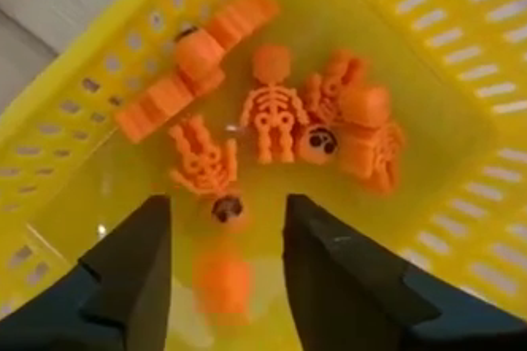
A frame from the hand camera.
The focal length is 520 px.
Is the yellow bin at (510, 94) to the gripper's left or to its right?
The answer is right.

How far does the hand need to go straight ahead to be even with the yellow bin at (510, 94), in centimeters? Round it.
About 5cm along the axis.

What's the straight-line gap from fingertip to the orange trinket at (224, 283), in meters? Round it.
About 0.05m straight-line.

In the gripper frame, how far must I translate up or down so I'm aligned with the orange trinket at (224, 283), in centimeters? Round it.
Move the gripper 4cm down.

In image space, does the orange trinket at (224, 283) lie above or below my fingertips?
The orange trinket at (224, 283) appears below the fingertips in the frame.

